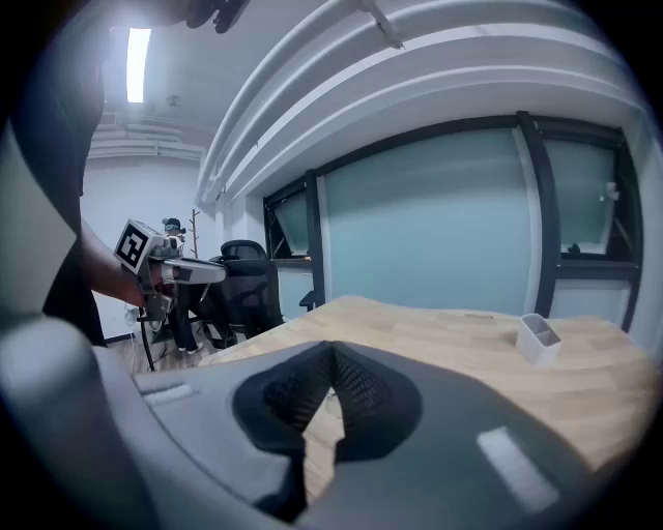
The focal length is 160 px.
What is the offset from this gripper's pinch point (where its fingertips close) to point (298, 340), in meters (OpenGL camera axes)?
(-0.108, -0.214, -0.397)

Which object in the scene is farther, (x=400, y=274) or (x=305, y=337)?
(x=400, y=274)

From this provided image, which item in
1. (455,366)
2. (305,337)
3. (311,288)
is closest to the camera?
(455,366)

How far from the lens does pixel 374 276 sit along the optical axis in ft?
4.074

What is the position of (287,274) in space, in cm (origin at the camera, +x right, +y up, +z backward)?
(-58.8, -15.4, -201.8)

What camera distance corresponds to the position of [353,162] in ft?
3.961

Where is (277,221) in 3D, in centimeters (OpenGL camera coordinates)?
(-78.4, 60.5, -212.5)

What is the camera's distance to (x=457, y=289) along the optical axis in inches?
34.05

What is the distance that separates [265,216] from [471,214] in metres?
2.245

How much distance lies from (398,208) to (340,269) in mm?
732

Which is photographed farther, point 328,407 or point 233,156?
point 233,156

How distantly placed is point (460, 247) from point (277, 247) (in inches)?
81.85

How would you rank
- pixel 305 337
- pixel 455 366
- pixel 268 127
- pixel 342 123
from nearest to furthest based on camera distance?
pixel 455 366 < pixel 305 337 < pixel 342 123 < pixel 268 127

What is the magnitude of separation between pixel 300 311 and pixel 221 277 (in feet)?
6.087

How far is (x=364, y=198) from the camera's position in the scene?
120.7cm

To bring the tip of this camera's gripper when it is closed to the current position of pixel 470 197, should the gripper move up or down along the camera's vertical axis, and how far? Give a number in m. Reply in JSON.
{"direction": "up", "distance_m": 0.469}

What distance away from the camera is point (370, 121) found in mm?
788

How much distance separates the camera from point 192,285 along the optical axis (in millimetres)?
224

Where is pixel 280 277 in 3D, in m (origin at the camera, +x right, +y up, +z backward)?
(-0.730, -0.208, -2.137)

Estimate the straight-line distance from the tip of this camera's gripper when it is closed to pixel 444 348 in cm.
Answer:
47.3

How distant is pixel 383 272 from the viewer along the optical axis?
1.186m

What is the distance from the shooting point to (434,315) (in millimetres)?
577

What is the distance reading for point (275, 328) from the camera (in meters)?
0.589

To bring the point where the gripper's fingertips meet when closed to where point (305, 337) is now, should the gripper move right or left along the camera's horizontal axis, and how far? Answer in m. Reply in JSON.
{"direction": "left", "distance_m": 0.087}

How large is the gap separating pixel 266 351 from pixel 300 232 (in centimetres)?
165.8

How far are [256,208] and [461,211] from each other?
2.223 metres

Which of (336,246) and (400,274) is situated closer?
(400,274)
